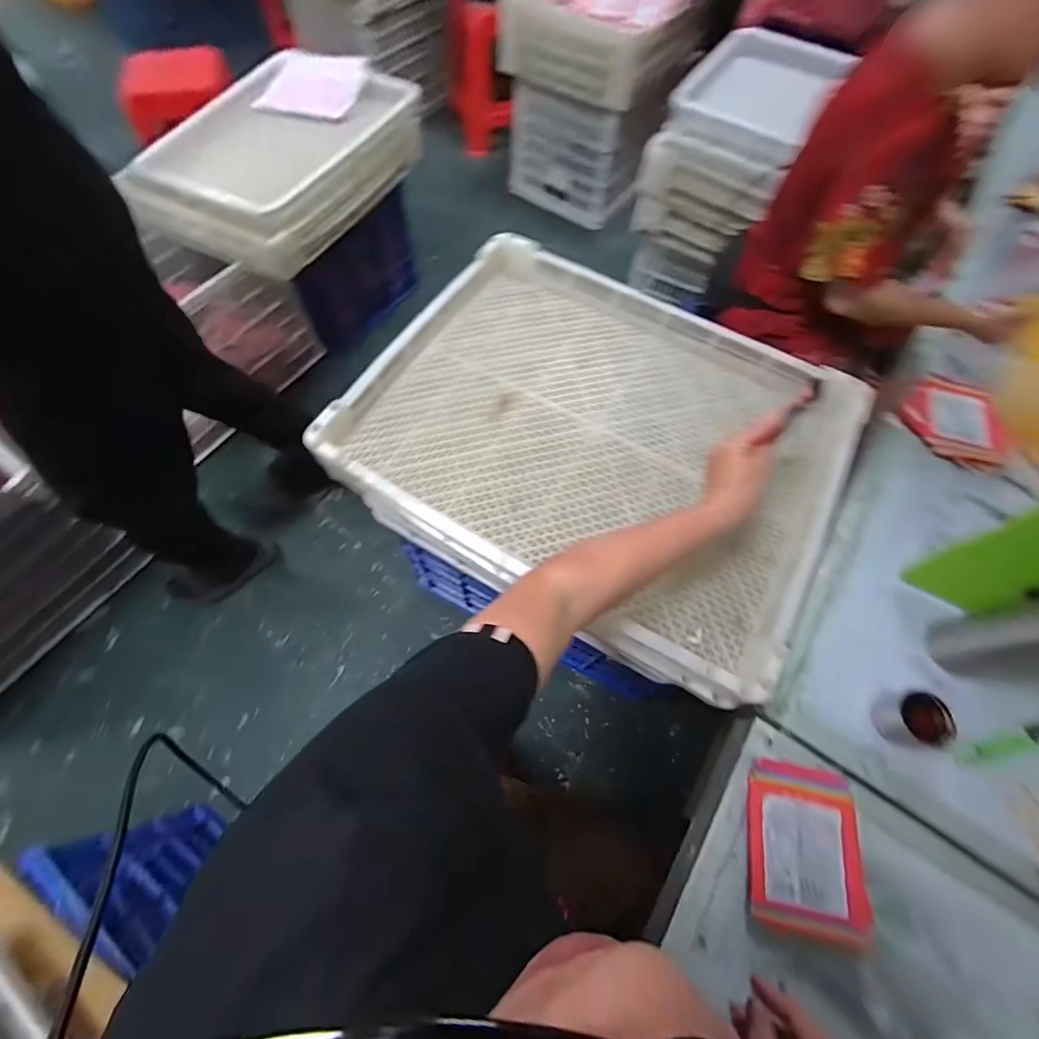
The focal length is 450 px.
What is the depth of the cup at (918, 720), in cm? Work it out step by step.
Opposite edges: (871, 719), (954, 719)
True size: about 9.9 cm
Size in pixels = 954 - 871 = 83 px
Distance from the camera = focal length * true size / size in pixels = 450 * 9.9 / 83 = 53.7 cm
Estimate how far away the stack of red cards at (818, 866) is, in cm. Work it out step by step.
Opposite edges: (807, 765), (812, 938)
True size: about 18.4 cm
Size in pixels = sqrt((812 - 807)^2 + (938 - 765)^2) = 173 px
Distance from the camera = focal length * true size / size in pixels = 450 * 18.4 / 173 = 47.9 cm
